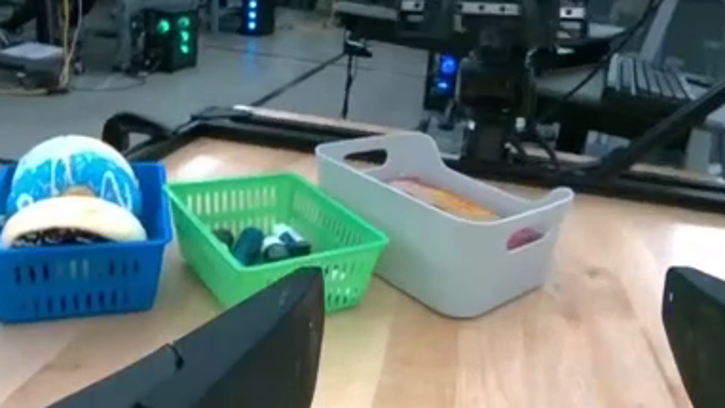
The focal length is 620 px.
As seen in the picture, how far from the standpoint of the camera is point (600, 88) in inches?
38.47

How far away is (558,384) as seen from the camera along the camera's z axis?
1.267 feet

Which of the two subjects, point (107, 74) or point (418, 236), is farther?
point (107, 74)

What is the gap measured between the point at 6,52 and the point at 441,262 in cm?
466.1

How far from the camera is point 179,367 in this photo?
7.2cm

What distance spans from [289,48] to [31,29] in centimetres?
183.2

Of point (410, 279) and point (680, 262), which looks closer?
point (410, 279)

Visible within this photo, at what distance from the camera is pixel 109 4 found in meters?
4.74

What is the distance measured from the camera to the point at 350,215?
471mm

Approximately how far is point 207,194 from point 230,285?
128 millimetres

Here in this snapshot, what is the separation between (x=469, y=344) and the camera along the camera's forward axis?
0.42 metres

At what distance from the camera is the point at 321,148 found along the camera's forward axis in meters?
0.54

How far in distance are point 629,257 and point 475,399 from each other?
28.7 cm

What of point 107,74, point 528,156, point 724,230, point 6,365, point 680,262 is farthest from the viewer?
point 107,74

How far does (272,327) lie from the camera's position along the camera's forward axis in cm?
8.3

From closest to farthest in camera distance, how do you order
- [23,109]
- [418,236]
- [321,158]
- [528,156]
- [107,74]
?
[418,236], [321,158], [528,156], [23,109], [107,74]

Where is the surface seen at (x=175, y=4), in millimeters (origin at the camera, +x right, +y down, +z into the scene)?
(-1383, -1499, 4740)

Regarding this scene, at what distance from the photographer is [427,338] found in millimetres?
426

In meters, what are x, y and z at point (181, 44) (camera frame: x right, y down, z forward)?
(-1.355, -1.214, 4.806)

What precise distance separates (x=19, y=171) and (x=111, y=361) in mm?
173

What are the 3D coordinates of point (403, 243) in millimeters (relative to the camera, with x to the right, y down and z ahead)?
(32, 29, 455)

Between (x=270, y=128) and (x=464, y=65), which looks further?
(x=270, y=128)

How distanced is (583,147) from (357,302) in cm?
68.2
